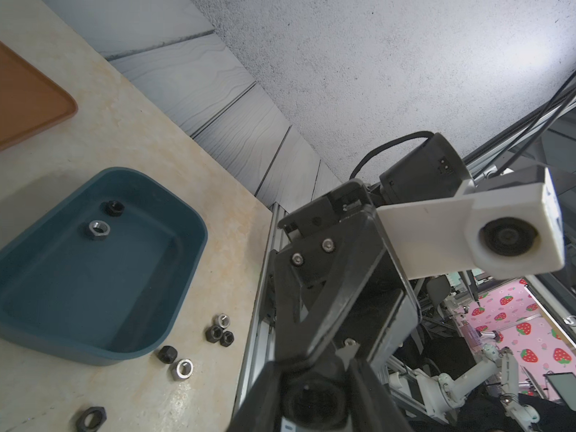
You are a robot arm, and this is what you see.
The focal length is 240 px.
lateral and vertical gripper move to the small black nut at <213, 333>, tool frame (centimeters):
16 left, 24 down
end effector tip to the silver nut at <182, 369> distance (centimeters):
33
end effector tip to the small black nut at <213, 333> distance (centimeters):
37
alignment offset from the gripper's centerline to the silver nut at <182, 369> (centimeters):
18 left, 23 down
